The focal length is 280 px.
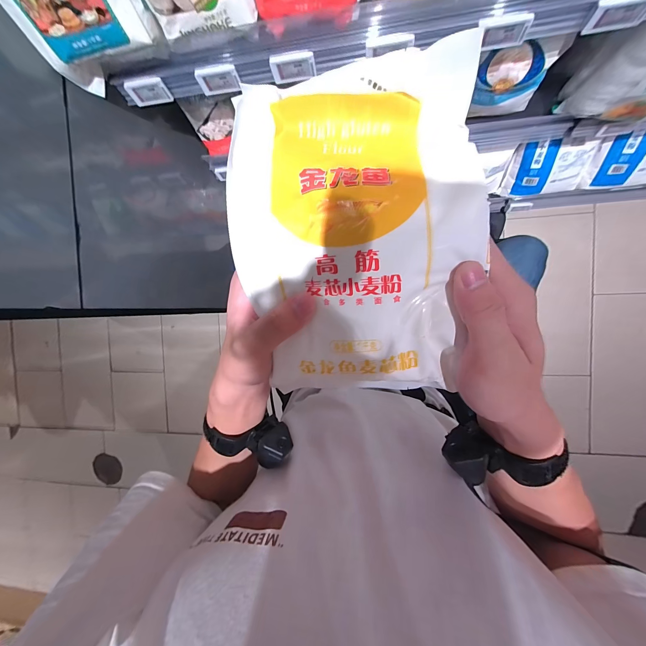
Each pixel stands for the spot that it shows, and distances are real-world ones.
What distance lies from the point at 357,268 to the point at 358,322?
3.5 cm

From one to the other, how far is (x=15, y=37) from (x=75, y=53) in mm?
74

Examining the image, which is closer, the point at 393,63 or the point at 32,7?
the point at 393,63

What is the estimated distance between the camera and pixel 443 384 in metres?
0.214

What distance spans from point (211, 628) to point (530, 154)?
1.083 m

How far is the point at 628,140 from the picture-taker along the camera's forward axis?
0.728m

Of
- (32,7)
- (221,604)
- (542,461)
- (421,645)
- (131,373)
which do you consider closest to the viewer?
(421,645)

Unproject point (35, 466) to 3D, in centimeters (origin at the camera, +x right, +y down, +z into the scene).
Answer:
(-151.7, 75.4, 148.7)

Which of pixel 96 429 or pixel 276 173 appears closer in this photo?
pixel 276 173

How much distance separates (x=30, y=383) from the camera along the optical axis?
142.4cm

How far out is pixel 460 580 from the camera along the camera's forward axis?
19.1 centimetres

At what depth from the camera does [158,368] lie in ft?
4.399

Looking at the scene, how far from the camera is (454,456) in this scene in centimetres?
25.2

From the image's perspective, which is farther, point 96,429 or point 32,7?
point 96,429

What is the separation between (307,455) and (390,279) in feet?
0.759

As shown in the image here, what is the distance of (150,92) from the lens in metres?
0.479

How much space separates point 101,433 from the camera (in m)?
1.386

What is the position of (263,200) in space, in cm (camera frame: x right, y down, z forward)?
(-4.0, -8.2, 18.8)

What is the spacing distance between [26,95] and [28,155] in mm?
520

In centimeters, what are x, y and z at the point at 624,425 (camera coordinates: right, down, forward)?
(125.9, 42.9, 117.7)

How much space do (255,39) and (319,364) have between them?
1.703 feet

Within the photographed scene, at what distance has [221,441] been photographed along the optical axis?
0.301 meters

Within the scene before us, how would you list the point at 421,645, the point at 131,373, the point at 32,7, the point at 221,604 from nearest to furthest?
the point at 421,645
the point at 221,604
the point at 32,7
the point at 131,373
